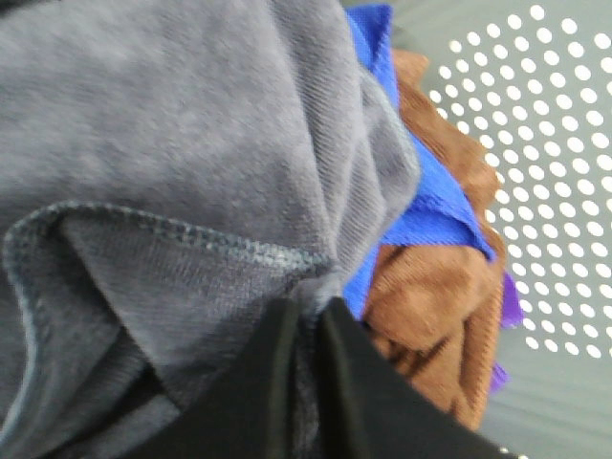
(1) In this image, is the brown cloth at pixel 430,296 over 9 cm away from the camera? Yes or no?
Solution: Yes.
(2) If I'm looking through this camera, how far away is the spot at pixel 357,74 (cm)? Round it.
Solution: 14 cm.
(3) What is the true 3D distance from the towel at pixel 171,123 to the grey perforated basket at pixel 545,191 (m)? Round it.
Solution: 0.19 m.
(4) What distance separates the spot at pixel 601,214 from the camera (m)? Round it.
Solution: 0.22 m.
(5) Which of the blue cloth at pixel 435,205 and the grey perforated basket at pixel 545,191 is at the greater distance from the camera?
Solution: The grey perforated basket.
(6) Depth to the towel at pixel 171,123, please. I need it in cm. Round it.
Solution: 12 cm.
